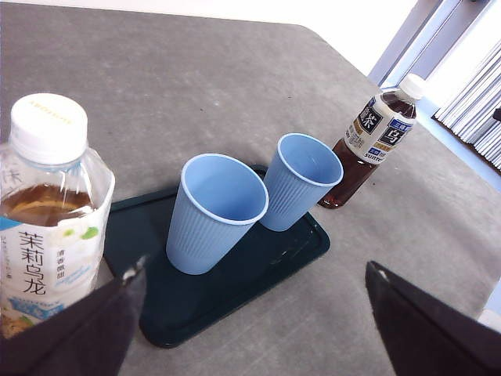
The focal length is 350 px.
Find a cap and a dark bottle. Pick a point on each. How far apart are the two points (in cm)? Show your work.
Cap: at (48, 121), depth ≈ 15.4 cm
Dark bottle: at (387, 119), depth ≈ 43.3 cm
Offset across the image ≈ 25.4 cm
Depth offset = 43.3 − 15.4 = 27.9 cm
Total distance = √(offset across the image² + depth offset²) = √(25.4² + 27.9²) = 37.7 cm
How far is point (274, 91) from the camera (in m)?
0.717
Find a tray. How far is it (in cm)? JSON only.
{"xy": [183, 303], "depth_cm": 35.0}
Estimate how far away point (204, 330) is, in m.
0.340
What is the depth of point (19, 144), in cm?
15.2
